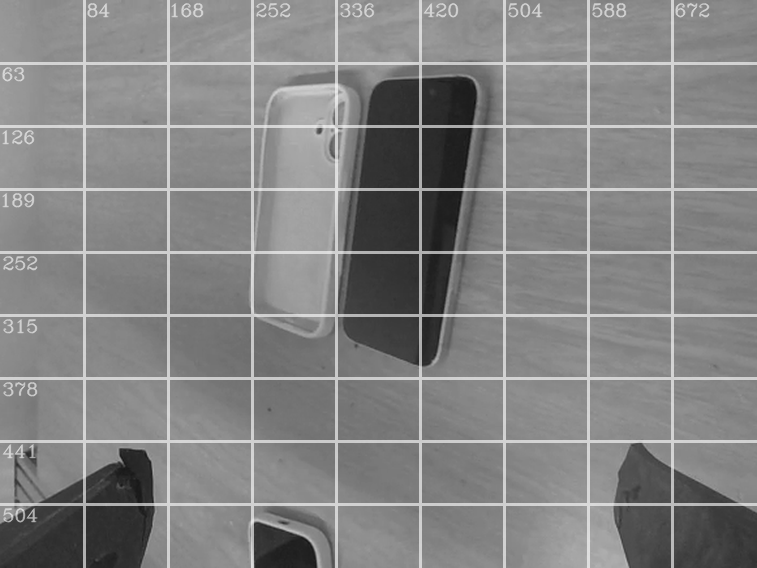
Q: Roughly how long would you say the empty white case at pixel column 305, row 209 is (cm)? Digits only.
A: 15.3
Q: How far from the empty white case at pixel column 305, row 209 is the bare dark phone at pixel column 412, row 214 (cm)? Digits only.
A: 8.6
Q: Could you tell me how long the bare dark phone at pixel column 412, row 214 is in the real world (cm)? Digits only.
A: 14.6
